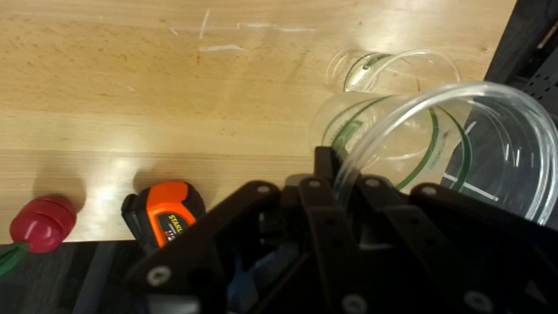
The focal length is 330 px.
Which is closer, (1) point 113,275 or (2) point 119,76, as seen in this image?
(2) point 119,76

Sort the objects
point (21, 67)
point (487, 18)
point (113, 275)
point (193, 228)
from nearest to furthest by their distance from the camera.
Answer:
point (193, 228) < point (21, 67) < point (487, 18) < point (113, 275)

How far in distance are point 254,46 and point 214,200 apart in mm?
182

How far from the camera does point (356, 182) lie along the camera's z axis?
0.131 m

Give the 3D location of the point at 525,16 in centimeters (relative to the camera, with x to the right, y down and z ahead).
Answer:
(94.9, -54.2, 128.3)

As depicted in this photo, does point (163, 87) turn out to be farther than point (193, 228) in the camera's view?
Yes

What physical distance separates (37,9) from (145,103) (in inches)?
4.50

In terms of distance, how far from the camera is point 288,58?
337 mm

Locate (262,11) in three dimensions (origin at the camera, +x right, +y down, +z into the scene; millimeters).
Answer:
(-16, -139, 315)

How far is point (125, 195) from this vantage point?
1.211 ft

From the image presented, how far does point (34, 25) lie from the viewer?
11.30 inches

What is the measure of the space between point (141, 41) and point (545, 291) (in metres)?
0.329

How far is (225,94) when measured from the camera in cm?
34.1

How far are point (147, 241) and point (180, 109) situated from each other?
0.462 feet

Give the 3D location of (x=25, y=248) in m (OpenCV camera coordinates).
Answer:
(-0.244, 0.088, 0.317)

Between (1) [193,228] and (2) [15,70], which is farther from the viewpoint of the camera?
(2) [15,70]

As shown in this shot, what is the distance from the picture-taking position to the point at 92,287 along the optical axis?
4.279ft

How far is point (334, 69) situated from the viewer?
1.145ft

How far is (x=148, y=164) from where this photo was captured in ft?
1.176

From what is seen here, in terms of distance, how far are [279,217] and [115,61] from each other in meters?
0.271

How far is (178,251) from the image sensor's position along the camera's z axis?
89 millimetres

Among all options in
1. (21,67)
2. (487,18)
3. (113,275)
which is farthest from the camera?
(113,275)

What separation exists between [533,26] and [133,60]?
5.130 ft
